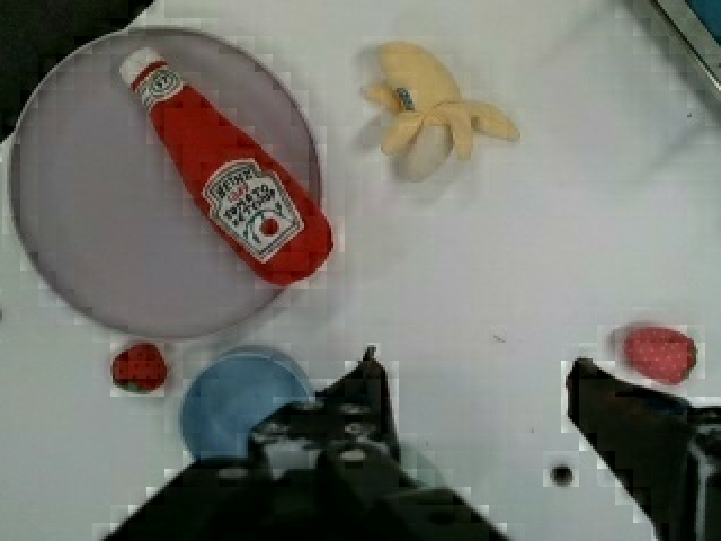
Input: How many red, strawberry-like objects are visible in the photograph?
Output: There are two red, strawberry-like objects visible.
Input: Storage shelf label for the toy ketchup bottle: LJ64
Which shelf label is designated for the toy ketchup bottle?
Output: The designated shelf label is LJ64.
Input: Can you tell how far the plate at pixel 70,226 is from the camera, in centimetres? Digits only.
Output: 55.0
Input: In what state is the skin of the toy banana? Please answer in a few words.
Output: Partly peeled open
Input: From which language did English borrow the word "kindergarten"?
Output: English borrowed the word "kindergarten" from German.
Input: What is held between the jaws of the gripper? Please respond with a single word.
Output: Nothing
